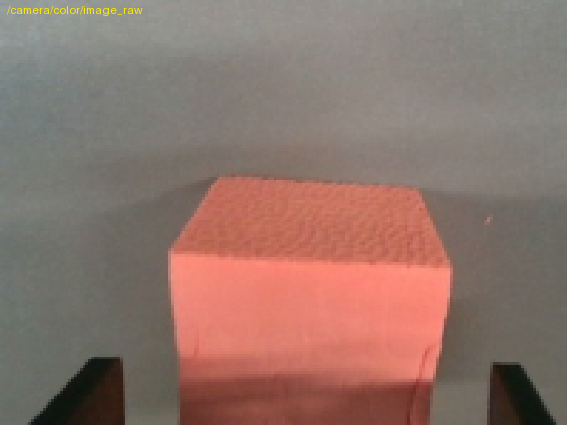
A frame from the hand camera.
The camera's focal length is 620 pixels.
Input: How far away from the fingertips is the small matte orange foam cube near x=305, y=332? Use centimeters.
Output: 5 centimetres.
